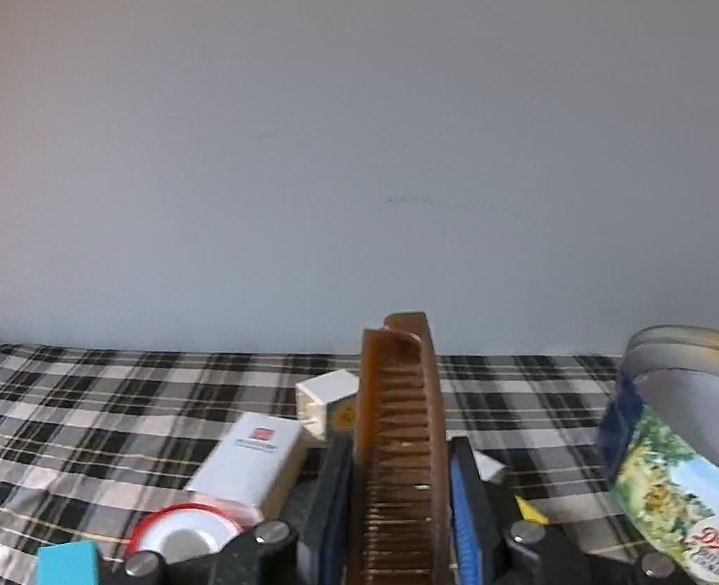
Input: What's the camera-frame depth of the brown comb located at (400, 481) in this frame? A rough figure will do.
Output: 11 cm.
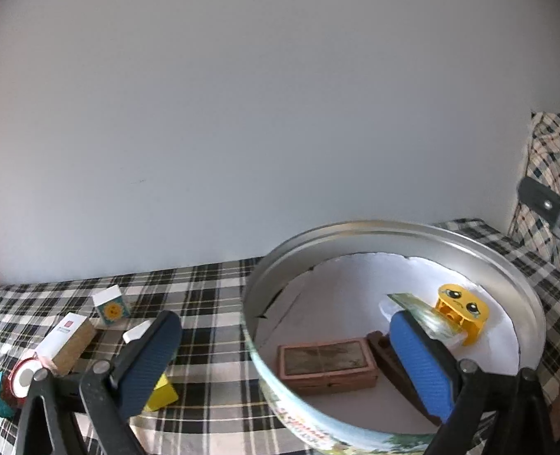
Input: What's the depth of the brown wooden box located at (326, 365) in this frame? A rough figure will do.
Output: 16 cm.
